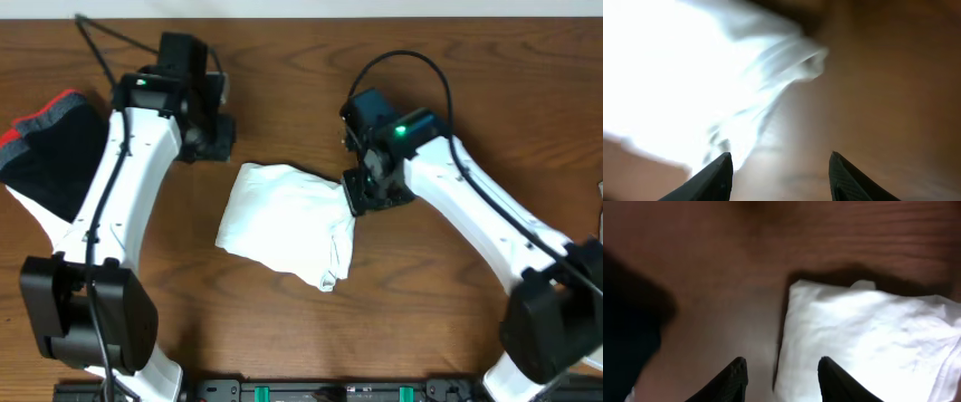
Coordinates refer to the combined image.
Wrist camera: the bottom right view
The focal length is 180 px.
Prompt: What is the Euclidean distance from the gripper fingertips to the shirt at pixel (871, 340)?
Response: Looks like 14.0 cm.

